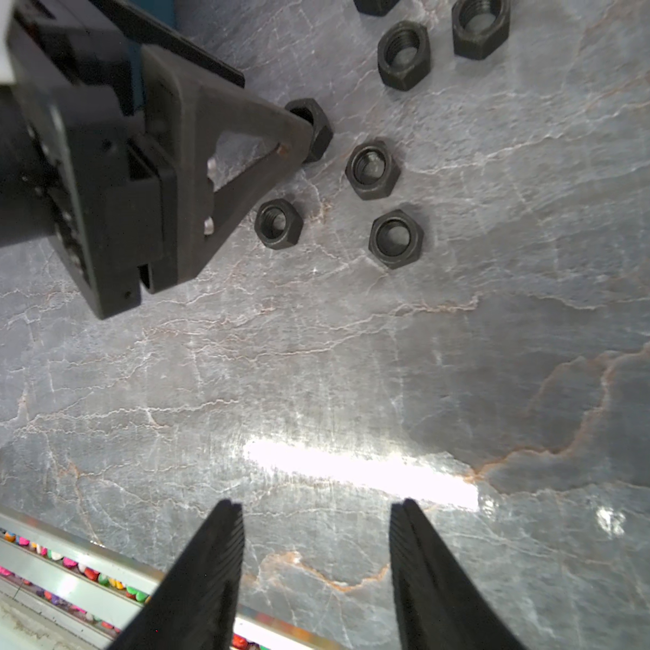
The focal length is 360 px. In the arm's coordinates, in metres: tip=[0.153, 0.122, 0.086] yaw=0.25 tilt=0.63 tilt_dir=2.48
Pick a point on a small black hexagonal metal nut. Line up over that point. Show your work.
Small black hexagonal metal nut: at (398, 235)
Where the gripper would land: (380, 442)
Offset right in the picture ≈ 0.008 m
Offset up in the picture ≈ 0.086 m
Picture right, in the arm's axes = (cos(yaw), sin(yaw)) = (cos(0.25), sin(0.25)) = (0.969, 0.247)
Picture up, in the arm's axes = (-sin(yaw), cos(yaw)) = (-0.247, 0.969)
Move = offset right × picture right + offset up × picture up = 0.008 × (0.969, 0.247) + 0.086 × (-0.247, 0.969) = (-0.013, 0.085) m
New position = tip + move = (0.153, 0.122) + (-0.013, 0.085) = (0.140, 0.207) m
Length of the move = √((-0.013)² + 0.085²) = 0.086 m
Lined up before moving (within 0.02 m)? 0.086 ≥ 0.02, so no
